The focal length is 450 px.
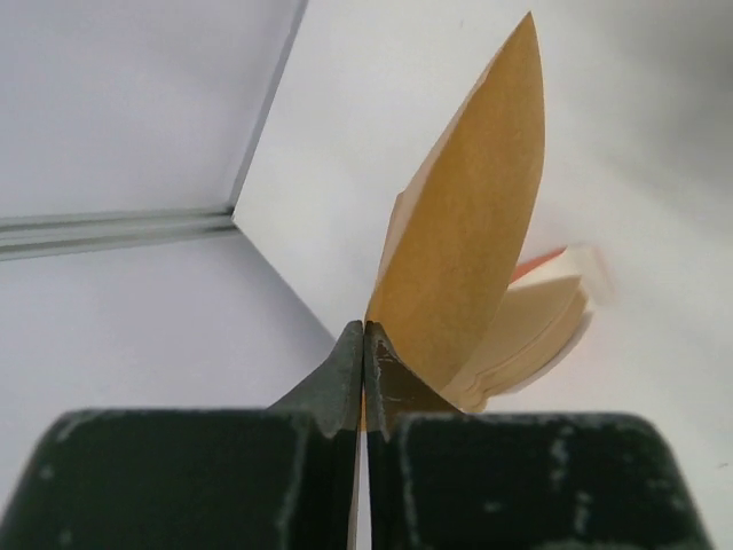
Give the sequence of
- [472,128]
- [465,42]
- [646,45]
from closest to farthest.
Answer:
[472,128]
[646,45]
[465,42]

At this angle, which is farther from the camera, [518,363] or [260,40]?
[260,40]

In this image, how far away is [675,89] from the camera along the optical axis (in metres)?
0.285

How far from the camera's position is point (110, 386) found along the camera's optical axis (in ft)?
1.314

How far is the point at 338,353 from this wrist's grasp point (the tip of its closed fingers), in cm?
3.6

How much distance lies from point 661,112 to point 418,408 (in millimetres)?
310

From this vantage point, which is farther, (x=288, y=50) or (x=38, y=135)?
(x=288, y=50)

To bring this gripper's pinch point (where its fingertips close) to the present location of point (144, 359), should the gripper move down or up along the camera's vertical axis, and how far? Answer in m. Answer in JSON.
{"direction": "down", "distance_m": 0.061}

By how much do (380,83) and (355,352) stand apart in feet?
1.224

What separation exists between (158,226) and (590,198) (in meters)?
0.486

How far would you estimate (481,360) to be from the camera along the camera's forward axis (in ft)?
1.022

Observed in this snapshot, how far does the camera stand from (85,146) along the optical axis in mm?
439

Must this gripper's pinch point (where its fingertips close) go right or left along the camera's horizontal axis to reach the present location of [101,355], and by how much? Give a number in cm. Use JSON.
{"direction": "left", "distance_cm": 25.1}

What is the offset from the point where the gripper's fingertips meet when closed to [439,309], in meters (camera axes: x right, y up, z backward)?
(0.022, 0.009, 0.020)

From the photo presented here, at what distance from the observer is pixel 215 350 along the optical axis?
0.486 meters

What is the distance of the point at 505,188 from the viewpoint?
0.401ft

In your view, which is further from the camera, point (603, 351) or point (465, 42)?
point (465, 42)

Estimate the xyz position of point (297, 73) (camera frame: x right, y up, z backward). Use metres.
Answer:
(-0.081, 0.226, -0.491)

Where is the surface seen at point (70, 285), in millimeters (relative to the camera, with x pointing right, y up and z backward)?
(-309, -7, -456)

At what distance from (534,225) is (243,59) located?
36.0 cm

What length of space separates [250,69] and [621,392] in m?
0.488

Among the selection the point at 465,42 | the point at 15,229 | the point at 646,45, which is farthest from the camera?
the point at 15,229

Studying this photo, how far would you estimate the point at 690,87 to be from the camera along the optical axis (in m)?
0.281

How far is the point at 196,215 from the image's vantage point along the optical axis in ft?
1.979

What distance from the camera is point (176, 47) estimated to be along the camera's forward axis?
0.431 metres

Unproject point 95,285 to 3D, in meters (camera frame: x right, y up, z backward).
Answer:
(-0.291, -0.008, -0.471)

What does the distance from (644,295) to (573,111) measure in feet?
0.466
